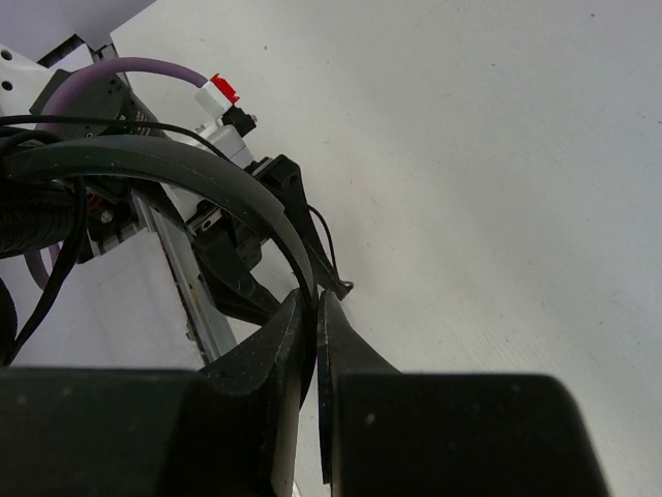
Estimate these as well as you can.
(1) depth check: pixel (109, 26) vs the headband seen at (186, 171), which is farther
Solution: pixel (109, 26)
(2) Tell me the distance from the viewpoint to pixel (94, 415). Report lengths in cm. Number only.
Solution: 3.2
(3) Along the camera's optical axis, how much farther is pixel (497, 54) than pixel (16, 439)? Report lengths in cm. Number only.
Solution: 43.9
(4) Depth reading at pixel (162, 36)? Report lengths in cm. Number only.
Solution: 65.4
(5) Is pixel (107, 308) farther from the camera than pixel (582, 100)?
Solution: Yes
